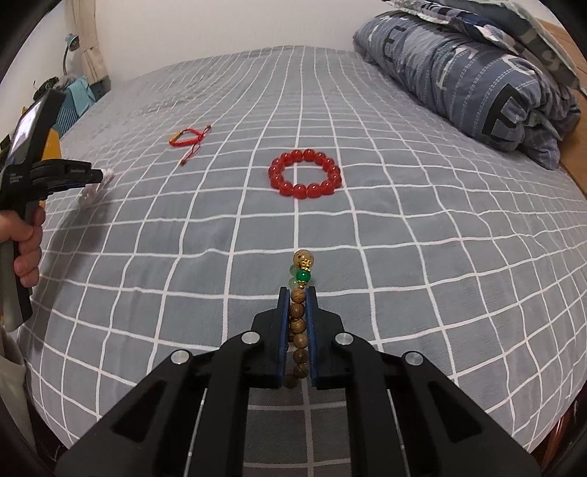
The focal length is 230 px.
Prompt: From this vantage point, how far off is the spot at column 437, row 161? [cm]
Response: ~24.0 cm.

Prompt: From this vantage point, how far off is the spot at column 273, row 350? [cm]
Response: ~6.8 cm.

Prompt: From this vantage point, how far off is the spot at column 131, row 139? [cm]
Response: ~33.9 cm.

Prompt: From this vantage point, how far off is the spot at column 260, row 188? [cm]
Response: ~21.3 cm.

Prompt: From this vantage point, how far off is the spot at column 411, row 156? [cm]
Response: ~24.7 cm.

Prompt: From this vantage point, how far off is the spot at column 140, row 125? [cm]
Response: ~39.8 cm.

